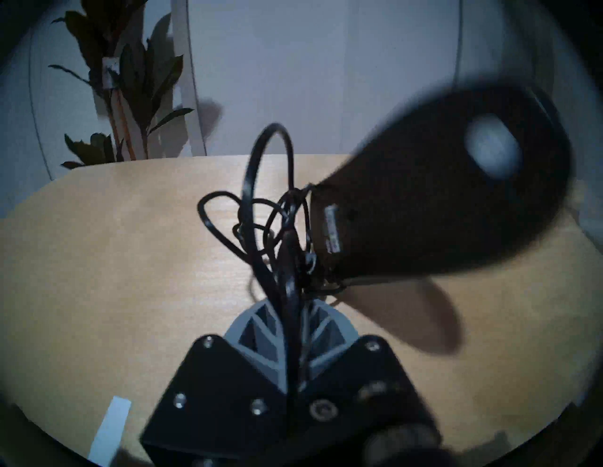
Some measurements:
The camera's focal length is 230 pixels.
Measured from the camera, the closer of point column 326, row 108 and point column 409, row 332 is point column 409, row 332.
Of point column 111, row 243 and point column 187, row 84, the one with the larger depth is point column 187, row 84.
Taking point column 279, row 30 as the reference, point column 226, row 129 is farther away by 265 millimetres.
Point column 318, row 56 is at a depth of 1039 millimetres.
